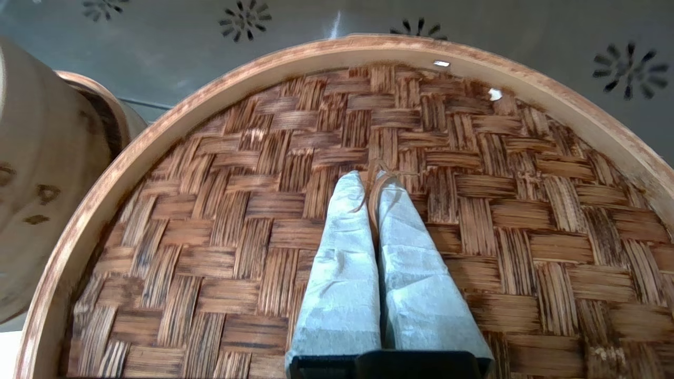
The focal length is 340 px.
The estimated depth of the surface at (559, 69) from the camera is 39.2cm.
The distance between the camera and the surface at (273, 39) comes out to 47.4cm.
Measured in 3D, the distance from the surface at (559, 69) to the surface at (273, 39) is 36.6cm.
